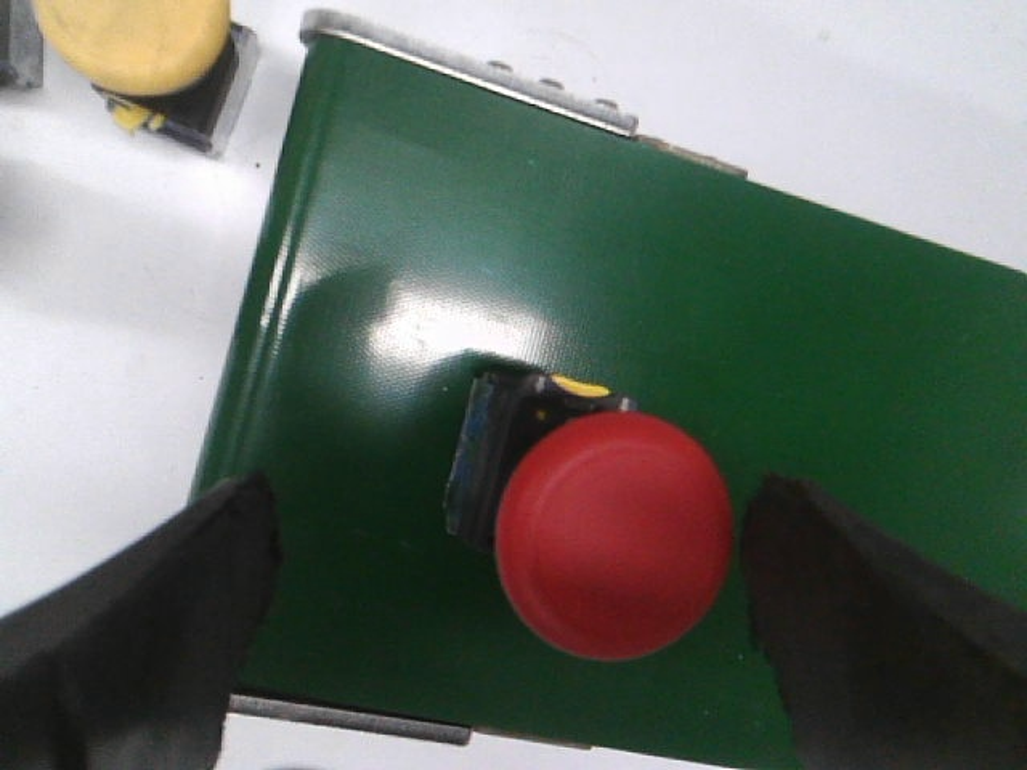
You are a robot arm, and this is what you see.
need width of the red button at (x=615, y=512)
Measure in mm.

Side to side, the width of the red button at (x=615, y=512) is about 39mm.

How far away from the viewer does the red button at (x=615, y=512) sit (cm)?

The red button at (x=615, y=512) is at a depth of 12.6cm.

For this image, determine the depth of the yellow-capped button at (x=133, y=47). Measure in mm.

Looking through the camera, the yellow-capped button at (x=133, y=47) is about 165mm away.

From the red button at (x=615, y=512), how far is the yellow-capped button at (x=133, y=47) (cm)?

Measured point to point, the red button at (x=615, y=512) and the yellow-capped button at (x=133, y=47) are 13.6cm apart.

